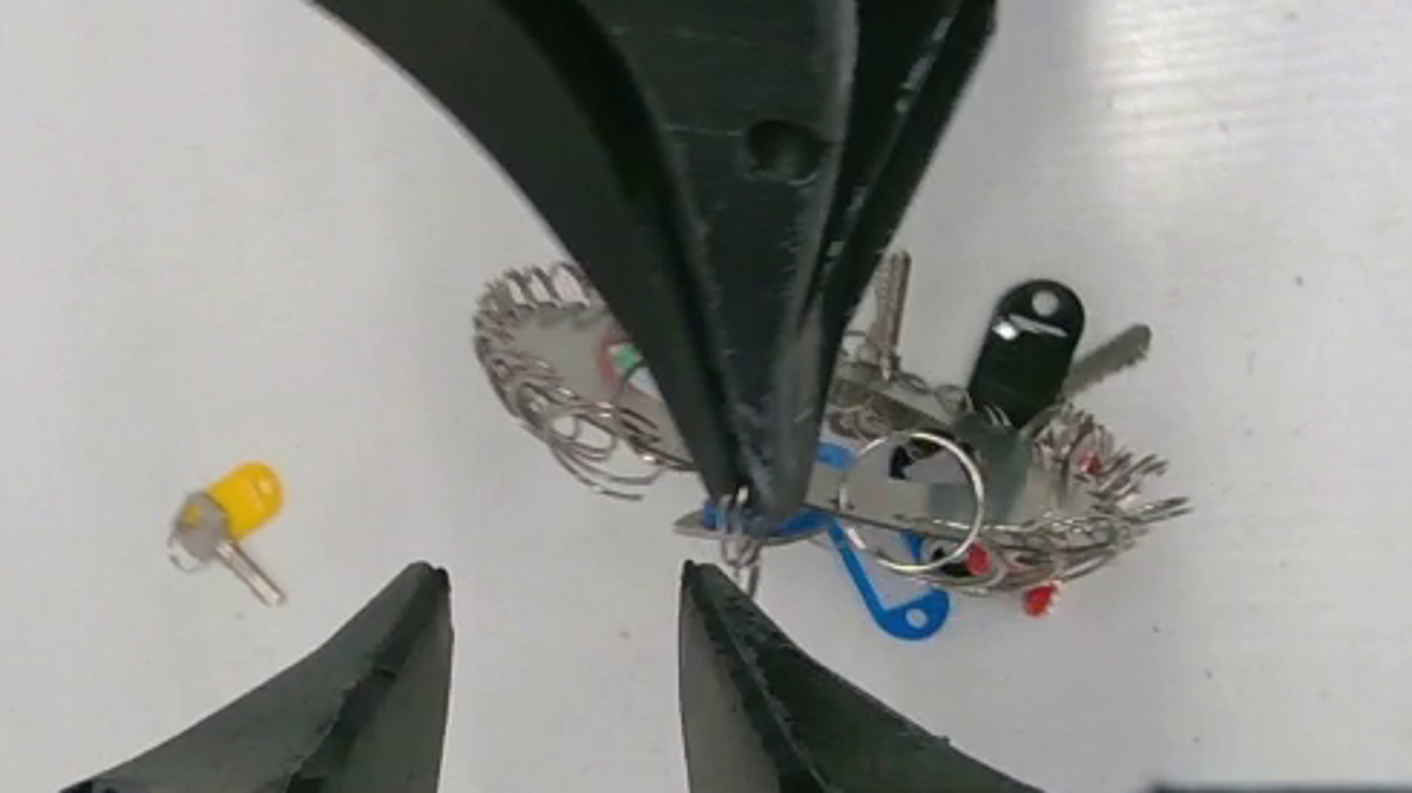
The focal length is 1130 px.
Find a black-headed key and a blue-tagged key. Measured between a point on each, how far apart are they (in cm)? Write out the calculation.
Black-headed key: pixel (1028, 351), depth ≈ 29.1 cm
Blue-tagged key: pixel (884, 601), depth ≈ 32.0 cm
Difference in the image plane ≈ 7.5 cm
Depth difference = 32.0 − 29.1 = 2.9 cm
Total distance = √(difference in the image plane² + depth difference²) = √(7.5² + 2.9²) = 8.0 cm
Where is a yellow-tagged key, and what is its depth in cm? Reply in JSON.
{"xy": [234, 524], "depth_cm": 41.6}
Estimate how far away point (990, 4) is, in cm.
14.6
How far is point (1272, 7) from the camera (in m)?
0.257
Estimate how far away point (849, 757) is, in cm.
8.3
